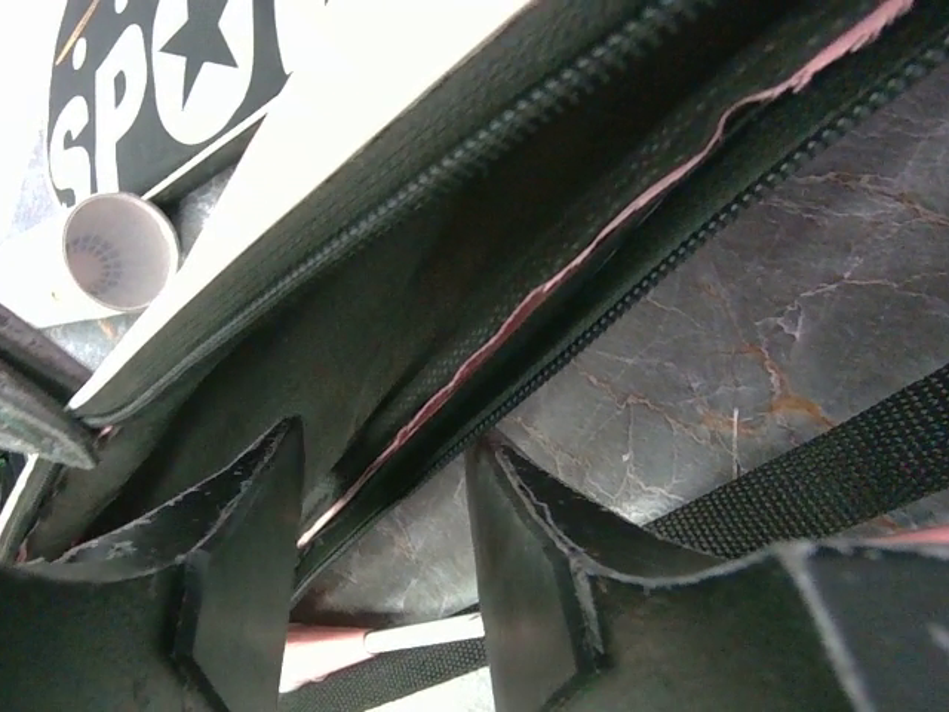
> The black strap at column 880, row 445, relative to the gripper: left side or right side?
right
